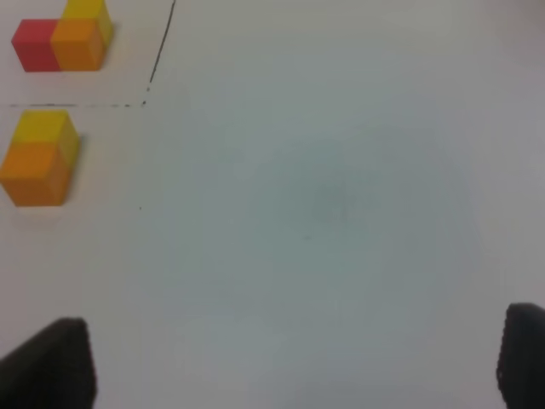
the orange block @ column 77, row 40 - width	53 millimeters
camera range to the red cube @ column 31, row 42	526 millimeters
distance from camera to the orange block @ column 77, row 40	526 millimeters
